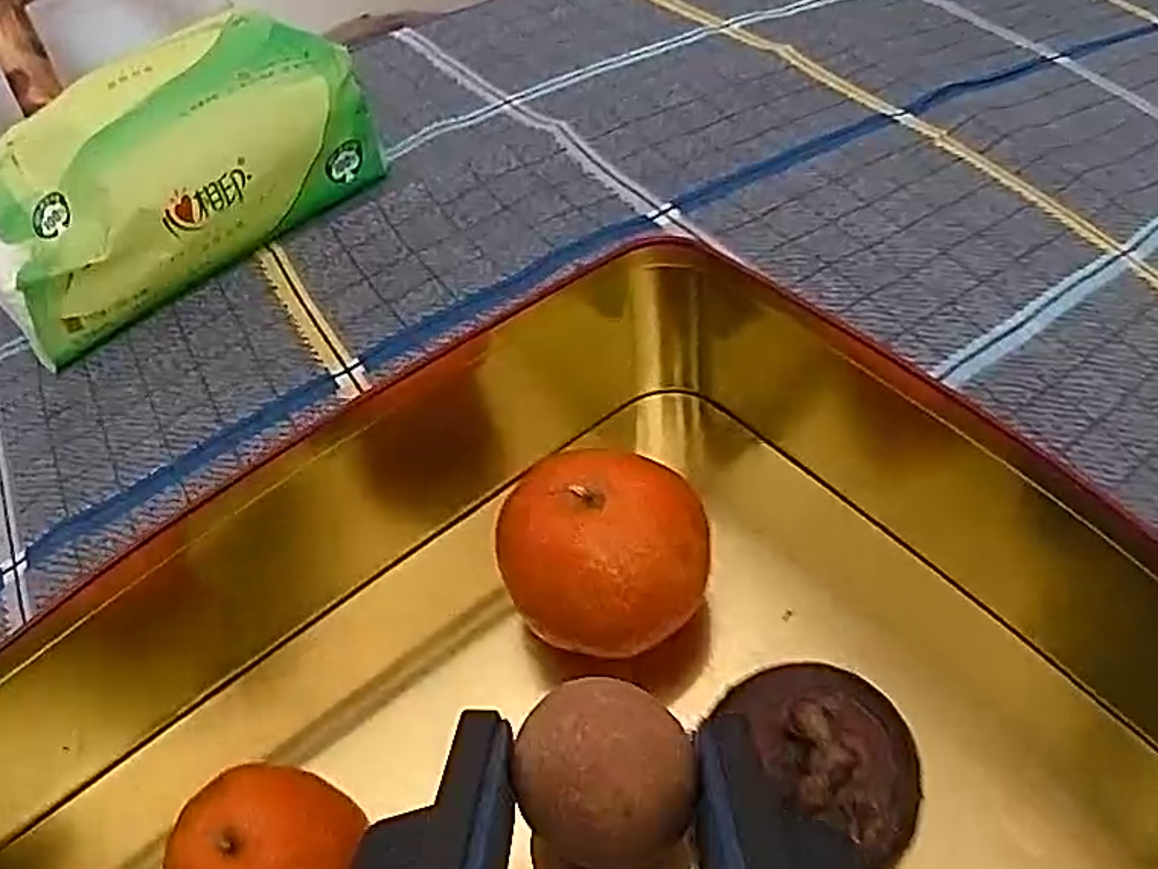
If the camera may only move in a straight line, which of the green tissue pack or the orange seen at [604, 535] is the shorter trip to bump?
the orange
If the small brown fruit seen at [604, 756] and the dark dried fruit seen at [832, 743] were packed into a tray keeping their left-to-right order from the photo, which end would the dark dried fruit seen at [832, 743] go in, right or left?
right
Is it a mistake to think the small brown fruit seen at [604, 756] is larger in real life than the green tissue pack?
yes
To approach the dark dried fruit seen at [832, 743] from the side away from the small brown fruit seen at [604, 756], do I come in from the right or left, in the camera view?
right
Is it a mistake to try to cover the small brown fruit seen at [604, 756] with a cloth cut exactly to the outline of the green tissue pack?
no
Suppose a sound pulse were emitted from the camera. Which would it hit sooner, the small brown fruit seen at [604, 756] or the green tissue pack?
the small brown fruit
